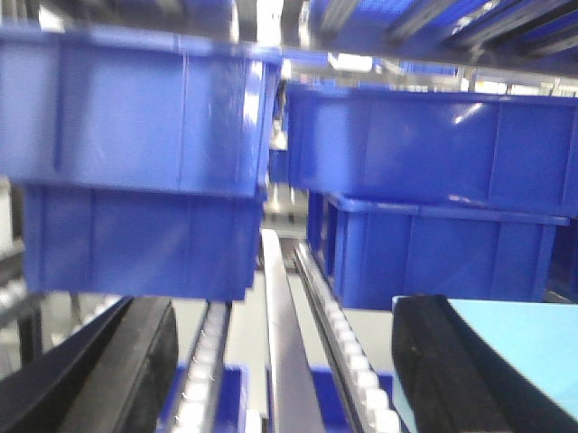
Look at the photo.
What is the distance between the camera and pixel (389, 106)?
Approximately 713 mm.
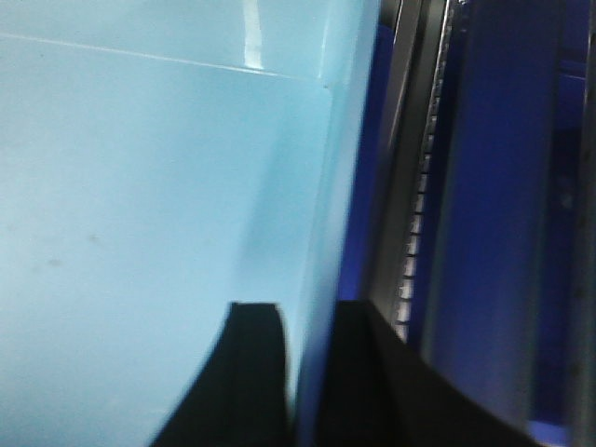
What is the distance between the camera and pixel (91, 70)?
Approximately 212 mm.
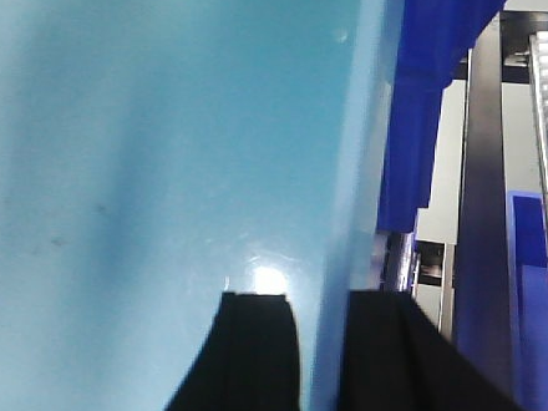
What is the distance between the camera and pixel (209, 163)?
Approximately 221 mm.
